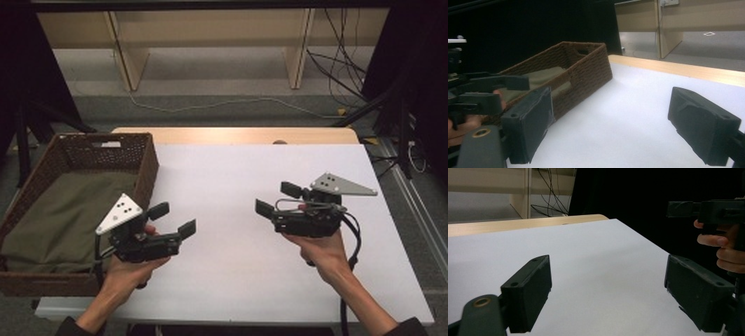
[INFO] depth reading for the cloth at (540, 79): 22.4 in
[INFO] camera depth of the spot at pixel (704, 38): 78.0 in
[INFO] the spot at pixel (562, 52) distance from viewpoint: 25.6 in
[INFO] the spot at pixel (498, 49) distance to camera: 43.1 in
